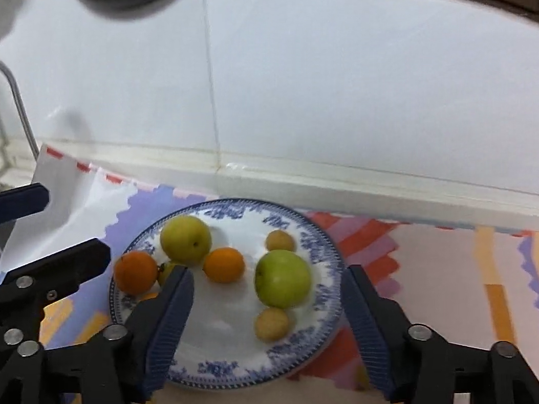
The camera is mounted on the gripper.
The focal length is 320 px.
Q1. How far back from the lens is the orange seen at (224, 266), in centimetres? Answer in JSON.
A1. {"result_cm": 26.4}

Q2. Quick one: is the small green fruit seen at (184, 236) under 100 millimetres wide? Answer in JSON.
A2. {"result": true}

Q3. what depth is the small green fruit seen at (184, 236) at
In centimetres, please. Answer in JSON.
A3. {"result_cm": 27.2}

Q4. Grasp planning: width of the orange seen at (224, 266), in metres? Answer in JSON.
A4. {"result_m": 0.036}

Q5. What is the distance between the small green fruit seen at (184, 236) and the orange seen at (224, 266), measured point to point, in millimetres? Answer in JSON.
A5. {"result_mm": 45}

